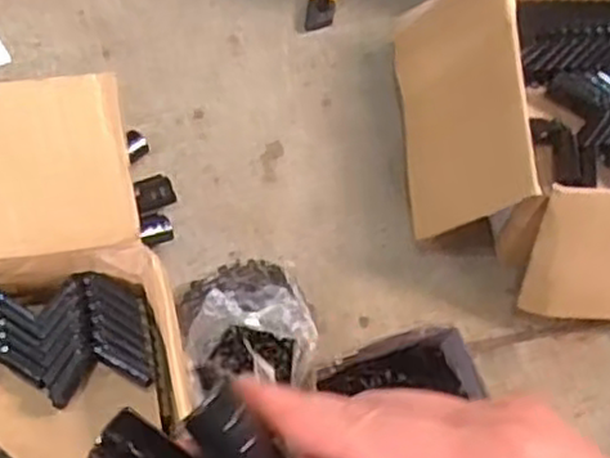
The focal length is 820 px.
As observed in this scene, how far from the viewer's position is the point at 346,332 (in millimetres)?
773

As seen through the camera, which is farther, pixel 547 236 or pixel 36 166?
pixel 547 236

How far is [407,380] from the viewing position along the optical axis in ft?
2.34

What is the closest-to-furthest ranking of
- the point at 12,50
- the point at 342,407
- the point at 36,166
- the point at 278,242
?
the point at 342,407, the point at 36,166, the point at 278,242, the point at 12,50

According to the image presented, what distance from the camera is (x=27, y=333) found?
664 mm

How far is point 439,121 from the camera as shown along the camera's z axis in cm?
83.6

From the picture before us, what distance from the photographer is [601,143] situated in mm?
844

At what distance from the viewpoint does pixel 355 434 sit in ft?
0.83

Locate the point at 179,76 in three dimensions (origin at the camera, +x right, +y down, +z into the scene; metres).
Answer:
(-0.138, -0.165, 0.903)

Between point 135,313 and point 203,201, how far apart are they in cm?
16.6

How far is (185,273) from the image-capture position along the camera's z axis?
0.78m

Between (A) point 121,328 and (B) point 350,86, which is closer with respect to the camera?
(A) point 121,328

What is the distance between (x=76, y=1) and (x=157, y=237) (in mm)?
328

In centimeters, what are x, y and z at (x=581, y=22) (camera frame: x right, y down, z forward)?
(28.7, -21.4, 89.9)

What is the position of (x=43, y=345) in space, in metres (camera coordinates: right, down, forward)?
(-0.217, 0.096, 0.660)

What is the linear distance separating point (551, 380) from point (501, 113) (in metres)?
0.25

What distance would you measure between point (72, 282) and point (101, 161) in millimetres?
115

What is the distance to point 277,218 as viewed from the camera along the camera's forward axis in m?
0.82

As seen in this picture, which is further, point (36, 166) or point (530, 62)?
point (530, 62)

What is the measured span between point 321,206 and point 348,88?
0.519ft

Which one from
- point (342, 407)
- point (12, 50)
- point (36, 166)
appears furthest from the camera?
point (12, 50)

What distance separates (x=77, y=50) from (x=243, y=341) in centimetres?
39.3

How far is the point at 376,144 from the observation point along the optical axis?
888mm
